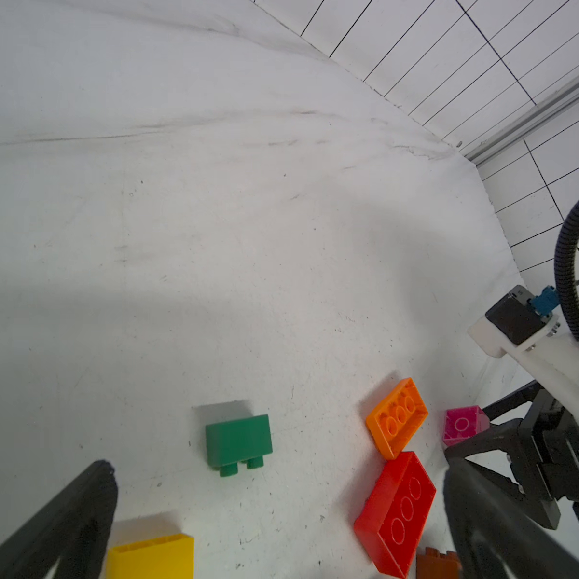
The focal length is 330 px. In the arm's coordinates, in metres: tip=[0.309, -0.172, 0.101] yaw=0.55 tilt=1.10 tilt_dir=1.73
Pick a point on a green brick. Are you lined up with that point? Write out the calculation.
Green brick: at (236, 439)
Going straight down, the gripper lands at: (169, 477)
Offset right in the image: about 0.027 m
Offset up in the image: about 0.016 m
Image right, in the arm's axes = (cos(yaw), sin(yaw)) = (cos(0.55), sin(0.55)) = (0.853, 0.523)
Image up, in the arm's axes = (-sin(yaw), cos(yaw)) = (-0.523, 0.853)
Move = offset right * image right + offset up * image up = 0.027 * (0.853, 0.523) + 0.016 * (-0.523, 0.853) = (0.015, 0.028) m
Goal = tip + move = (0.309, -0.172) + (0.015, 0.028) = (0.324, -0.144) m
Distance to move = sqrt(0.015^2 + 0.028^2) = 0.032 m
Lined up (within 0.02 m)? 0.032 >= 0.02, so no
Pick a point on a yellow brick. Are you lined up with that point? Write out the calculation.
Yellow brick: at (159, 558)
Going straight down, the gripper lands at: (169, 477)
Offset right in the image: about -0.005 m
Offset up in the image: about -0.026 m
Image right, in the arm's axes = (cos(yaw), sin(yaw)) = (cos(0.55), sin(0.55)) = (0.853, 0.523)
Image up, in the arm's axes = (-sin(yaw), cos(yaw)) = (-0.523, 0.853)
Move = offset right * image right + offset up * image up = -0.005 * (0.853, 0.523) + (-0.026) * (-0.523, 0.853) = (0.009, -0.025) m
Goal = tip + move = (0.309, -0.172) + (0.009, -0.025) = (0.318, -0.197) m
Distance to move = sqrt(0.009^2 + (-0.025)^2) = 0.027 m
Lined up (within 0.02 m)? 0.027 >= 0.02, so no
